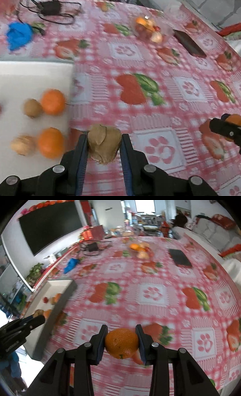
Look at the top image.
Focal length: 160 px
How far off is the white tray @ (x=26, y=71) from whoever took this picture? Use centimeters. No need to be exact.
24 centimeters
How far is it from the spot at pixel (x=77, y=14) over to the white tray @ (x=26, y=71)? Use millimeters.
335 millimeters
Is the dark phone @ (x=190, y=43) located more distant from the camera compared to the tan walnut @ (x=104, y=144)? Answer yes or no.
yes
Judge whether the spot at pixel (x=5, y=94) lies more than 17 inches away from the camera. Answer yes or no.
no
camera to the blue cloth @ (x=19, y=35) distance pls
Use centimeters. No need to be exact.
31 centimeters
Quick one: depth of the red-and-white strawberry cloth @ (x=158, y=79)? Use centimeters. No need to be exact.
32 centimeters
